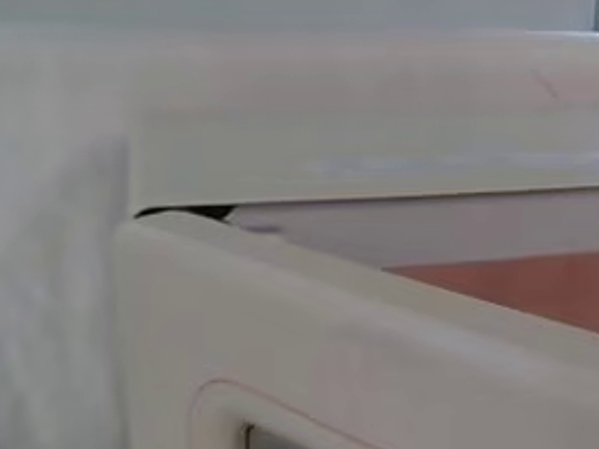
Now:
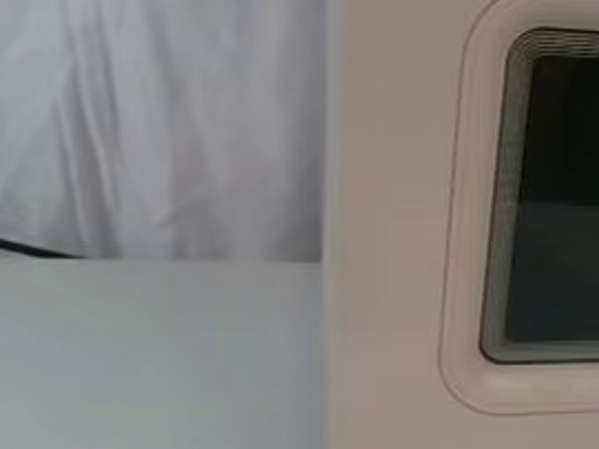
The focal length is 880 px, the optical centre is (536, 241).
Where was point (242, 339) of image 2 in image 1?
out of view
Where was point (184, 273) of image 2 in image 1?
out of view
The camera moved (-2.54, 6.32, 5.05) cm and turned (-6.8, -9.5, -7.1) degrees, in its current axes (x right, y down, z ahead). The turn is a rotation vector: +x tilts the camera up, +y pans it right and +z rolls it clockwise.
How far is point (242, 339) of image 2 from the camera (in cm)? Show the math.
Same point in image 1: out of view, so can't triangulate
Depth ≈ 46.6 cm
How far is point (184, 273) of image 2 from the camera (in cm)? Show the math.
Same point in image 1: out of view, so can't triangulate
Depth ≈ 53.0 cm
